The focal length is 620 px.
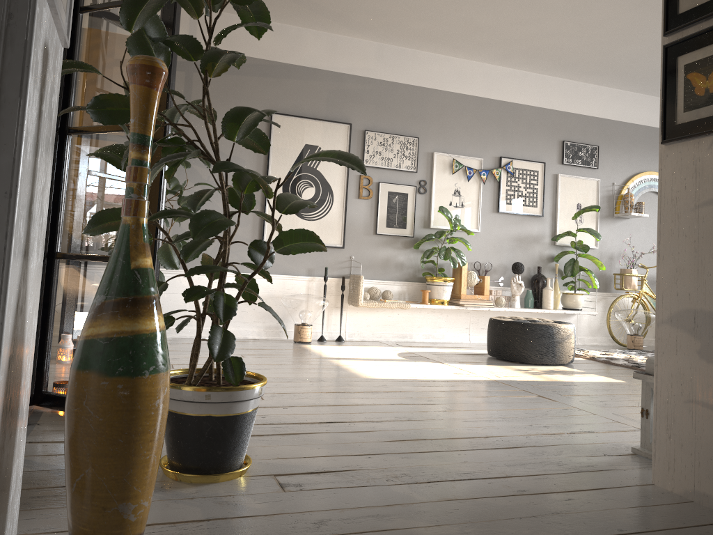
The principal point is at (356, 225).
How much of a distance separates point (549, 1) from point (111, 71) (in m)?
3.82

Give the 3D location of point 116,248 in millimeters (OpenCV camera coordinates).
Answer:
(-528, 50, 1355)

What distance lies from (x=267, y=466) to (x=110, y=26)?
1.95 meters

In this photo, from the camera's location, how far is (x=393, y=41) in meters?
6.21

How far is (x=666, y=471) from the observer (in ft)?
6.78

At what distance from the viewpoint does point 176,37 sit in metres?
1.85

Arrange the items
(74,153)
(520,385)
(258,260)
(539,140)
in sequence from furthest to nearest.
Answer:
1. (539,140)
2. (520,385)
3. (74,153)
4. (258,260)

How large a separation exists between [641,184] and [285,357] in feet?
16.3

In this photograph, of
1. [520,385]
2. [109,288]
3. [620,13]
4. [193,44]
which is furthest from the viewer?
[620,13]

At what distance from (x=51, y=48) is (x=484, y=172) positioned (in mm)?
5582

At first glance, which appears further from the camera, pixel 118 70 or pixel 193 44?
pixel 118 70

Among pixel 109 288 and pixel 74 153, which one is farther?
pixel 74 153

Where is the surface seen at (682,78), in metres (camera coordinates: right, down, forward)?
(1.12, -0.51, 2.12)

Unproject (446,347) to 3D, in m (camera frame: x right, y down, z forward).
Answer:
(0.85, 1.16, 5.84)

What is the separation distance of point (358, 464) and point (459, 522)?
53cm

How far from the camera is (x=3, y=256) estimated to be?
44.0 inches

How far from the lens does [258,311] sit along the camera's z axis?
5.70 m

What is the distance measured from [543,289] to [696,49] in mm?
4684

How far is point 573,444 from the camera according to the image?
258cm

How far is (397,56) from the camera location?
632 cm

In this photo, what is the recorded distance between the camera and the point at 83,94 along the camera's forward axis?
272 cm

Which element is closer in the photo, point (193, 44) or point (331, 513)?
point (331, 513)

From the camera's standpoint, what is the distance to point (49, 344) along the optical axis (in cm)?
266
